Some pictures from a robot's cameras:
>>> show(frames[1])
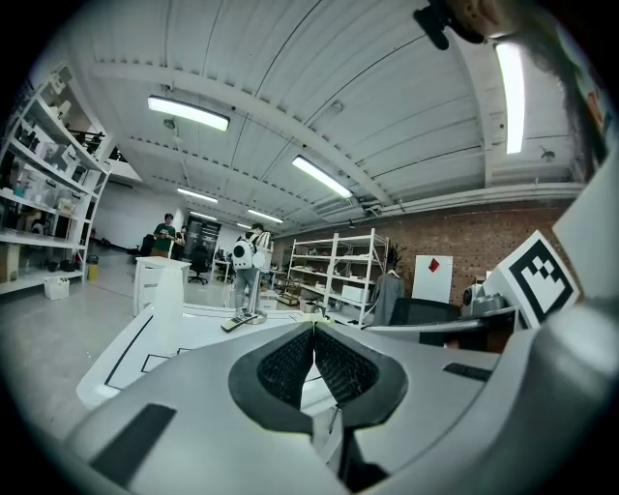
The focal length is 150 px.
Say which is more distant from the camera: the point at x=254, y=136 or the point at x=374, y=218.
point at x=374, y=218
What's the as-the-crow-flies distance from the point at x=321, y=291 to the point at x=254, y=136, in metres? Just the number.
3.27
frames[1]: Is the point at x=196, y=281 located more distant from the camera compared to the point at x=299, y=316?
Yep
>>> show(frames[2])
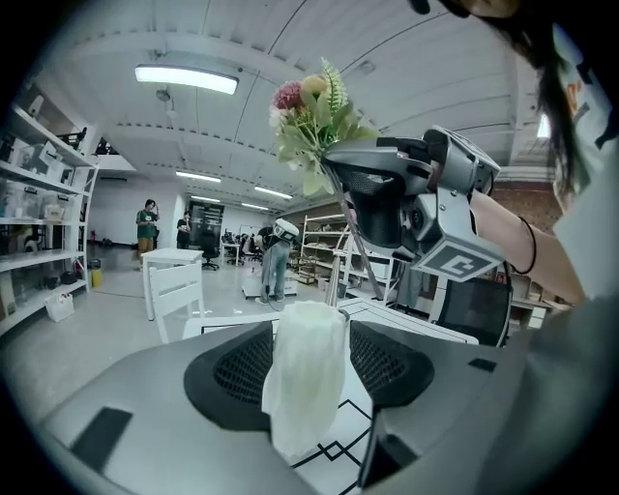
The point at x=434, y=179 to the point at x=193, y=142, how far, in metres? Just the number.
3.82
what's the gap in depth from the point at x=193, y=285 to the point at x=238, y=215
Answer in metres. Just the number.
4.40
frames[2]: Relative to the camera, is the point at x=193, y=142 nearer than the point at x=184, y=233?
Yep
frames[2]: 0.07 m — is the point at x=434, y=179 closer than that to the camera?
Nope
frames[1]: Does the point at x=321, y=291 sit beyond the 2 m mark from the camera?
Yep
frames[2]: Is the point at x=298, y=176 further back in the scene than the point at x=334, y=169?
Yep
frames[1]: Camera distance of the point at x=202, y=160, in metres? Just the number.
2.41
